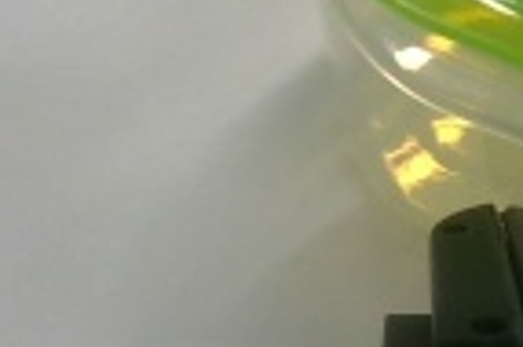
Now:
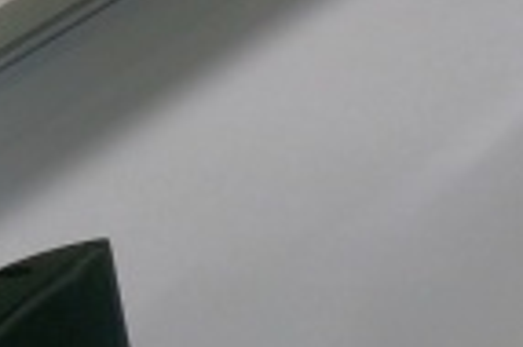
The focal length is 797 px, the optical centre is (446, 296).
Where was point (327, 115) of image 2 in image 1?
[38, 24]
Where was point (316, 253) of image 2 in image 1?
[8, 240]
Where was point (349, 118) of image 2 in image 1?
[71, 34]
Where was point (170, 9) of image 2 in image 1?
out of view
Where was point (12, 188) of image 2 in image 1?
out of view
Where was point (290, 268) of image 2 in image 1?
out of view
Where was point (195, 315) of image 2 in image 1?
out of view
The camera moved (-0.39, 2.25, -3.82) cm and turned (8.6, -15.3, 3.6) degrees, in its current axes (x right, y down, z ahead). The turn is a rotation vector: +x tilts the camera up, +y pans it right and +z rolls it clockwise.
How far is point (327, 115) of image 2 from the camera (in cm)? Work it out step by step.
In image 1: (38, 24)
Lens distortion: small
Corrected for the turn = (38, 24) rotated by (-8.6, 15.3, -3.6) degrees = (278, 187)
Shift in y = 187 - 115 = 72 px
Pixels from centre = 187 - 296 = -109 px
Depth = (focal length * move down - pixels from centre * move ahead) / shift = (797 * 2.25 - (-109) * (-3.82)) / 72 = (1793.25 - 416.38) / 72 = 1376.87 / 72 = 19.1 cm
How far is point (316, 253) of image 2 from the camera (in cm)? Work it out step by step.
In image 1: (8, 240)
Lens distortion: small
Corrected for the turn = (8, 240) rotated by (-8.6, 15.3, -3.6) degrees = (255, 379)
Shift in y = 379 - 253 = 126 px
Pixels from centre = 379 - 296 = 83 px
Depth = (focal length * move down - pixels from centre * move ahead) / shift = (797 * 2.25 - 83 * (-3.82)) / 126 = (1793.25 - (-317.06)) / 126 = 2110.31 / 126 = 16.7 cm
